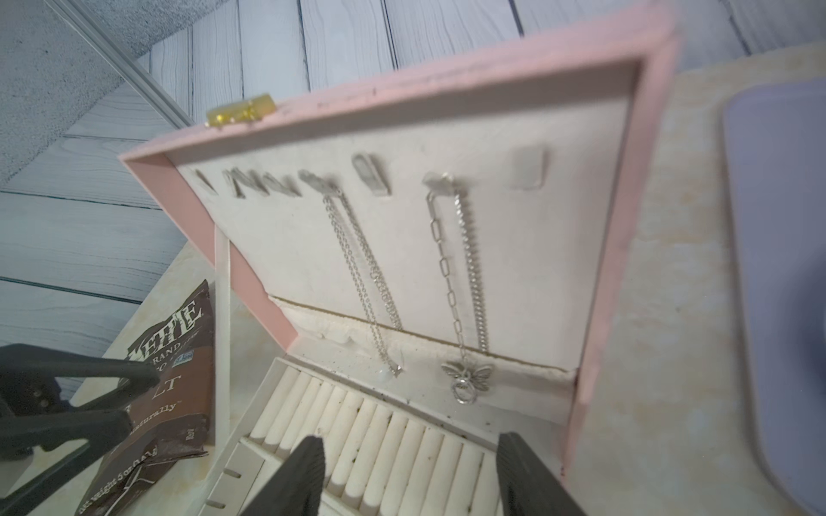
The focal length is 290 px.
gripper axis vs the hook at (318, 182): inside 4 cm? (yes/no)
no

What vertical offset, in the gripper frame, lies between the open lid at (447, 102) and the gripper's approach axis in cm? Leave out the unit. Positive means up.
+9.2

How far must the arm move sideways so the gripper is aligned with the open lid at (447, 102) in cm? Leave out the unit. Use signs: + is right.
+1.0

How much more forward travel do the fingers need to be level with the open lid at (447, 102) in cm? Leave out the unit.
2.8

How far should I advance the hand so its fingertips are level with the hook at (318, 182) in cm? Leave out the unit.
6.3

